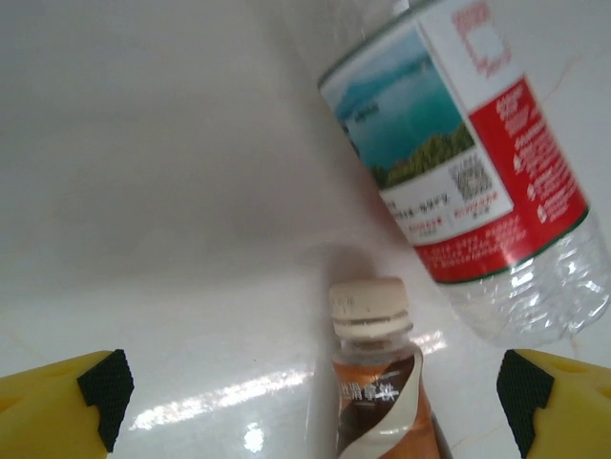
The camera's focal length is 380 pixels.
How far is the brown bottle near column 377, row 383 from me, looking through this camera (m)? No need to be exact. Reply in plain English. Relative to the camera, the brown bottle near column 377, row 383 sits at a depth of 0.14 m.
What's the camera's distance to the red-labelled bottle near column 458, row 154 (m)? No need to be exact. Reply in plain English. The red-labelled bottle near column 458, row 154 sits 0.12 m from the camera.
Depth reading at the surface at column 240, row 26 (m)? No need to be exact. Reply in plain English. In camera coordinates, the surface at column 240, row 26 has a depth of 0.16 m.
